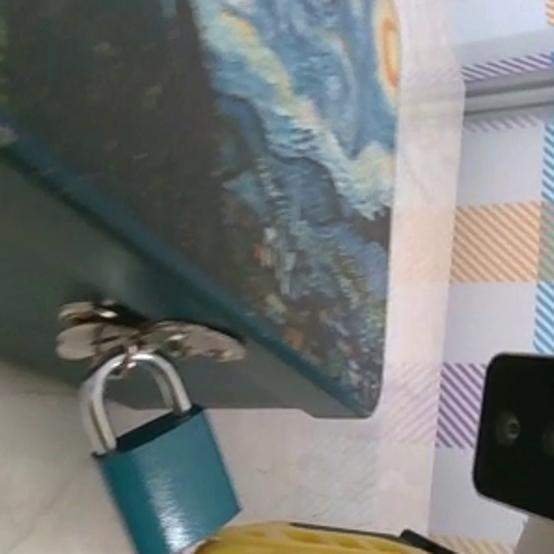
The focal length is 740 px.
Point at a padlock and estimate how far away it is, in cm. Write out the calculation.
Position in the image: (166, 476)
Edges: (101, 473), (210, 425)
Apparent size = √((210 − 101)² + (473 − 425)²) = 119 px
Physical size ≈ 2.4 cm
Depth = focal length × physical size / apparent size = 740 × 2.4 / 119 = 14.9 cm
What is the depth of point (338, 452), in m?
0.428
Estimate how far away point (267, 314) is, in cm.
14.3
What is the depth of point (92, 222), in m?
0.099
